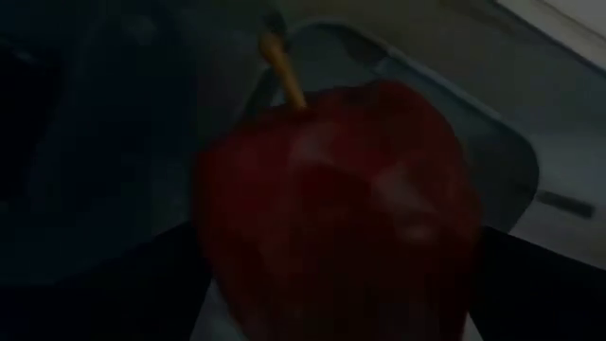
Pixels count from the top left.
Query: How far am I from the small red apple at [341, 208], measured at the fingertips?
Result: approximately 4.0 cm
